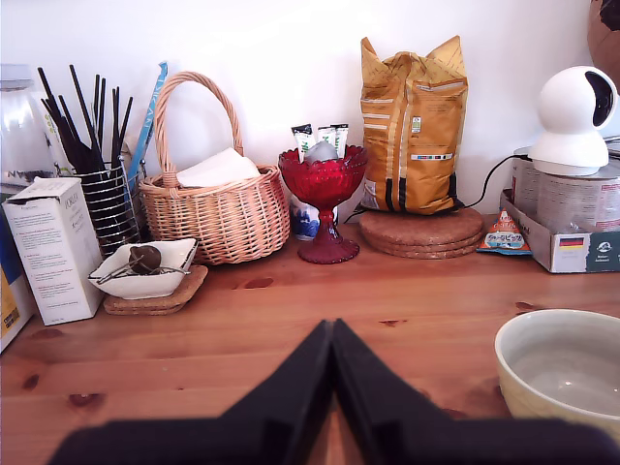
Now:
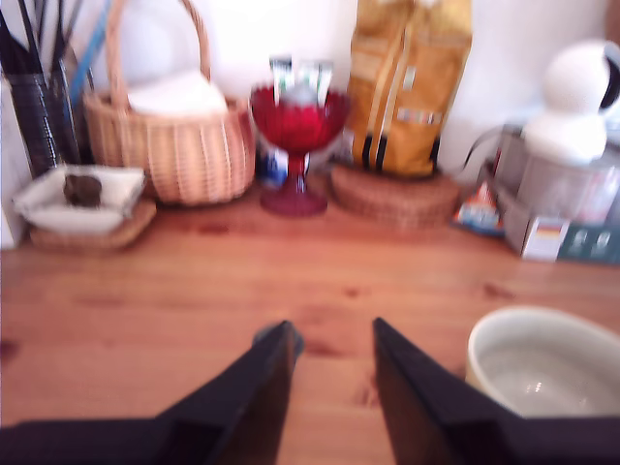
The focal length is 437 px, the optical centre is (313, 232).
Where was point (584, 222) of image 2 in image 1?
[604, 232]
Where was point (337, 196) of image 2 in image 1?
[367, 239]
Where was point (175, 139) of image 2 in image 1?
[219, 206]
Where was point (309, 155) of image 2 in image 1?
[337, 207]
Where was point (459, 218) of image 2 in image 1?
[486, 245]
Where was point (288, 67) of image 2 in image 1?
[308, 131]
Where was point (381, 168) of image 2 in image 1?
[404, 208]
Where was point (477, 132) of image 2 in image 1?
[489, 162]
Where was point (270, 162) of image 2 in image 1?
[303, 217]
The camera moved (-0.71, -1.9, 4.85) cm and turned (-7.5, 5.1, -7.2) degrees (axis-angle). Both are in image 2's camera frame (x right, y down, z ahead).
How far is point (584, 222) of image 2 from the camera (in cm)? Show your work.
Same point in image 1: (604, 232)
Lens distortion: small
Without the rotation = (604, 232) rotated by (7.5, -5.1, 7.2) degrees = (553, 209)
Shift in x = 553 - 584 = -31 px
Pixels from centre = 553 - 313 = 240 px
Depth = (focal length × move right - pixels from centre × move ahead) / shift = (437 × (-0.71) - 240 × 4.85) / (-31) = (-310.27 - 1164) / (-31) = -1474.27 / (-31) = 47.6 cm
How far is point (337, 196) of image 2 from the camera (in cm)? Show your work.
Same point in image 1: (367, 239)
Lens distortion: small
Without the rotation = (367, 239) rotated by (7.5, -5.1, 7.2) degrees = (330, 186)
Shift in y = 186 - 196 = -10 px
Pixels from centre = 186 - 232 = -46 px
Depth = (focal length × move down - pixels from centre × move ahead) / shift = (437 × (-1.9) - (-46) × 4.85) / (-10) = (-830.3 - (-223.1)) / (-10) = -607.2 / (-10) = 60.7 cm
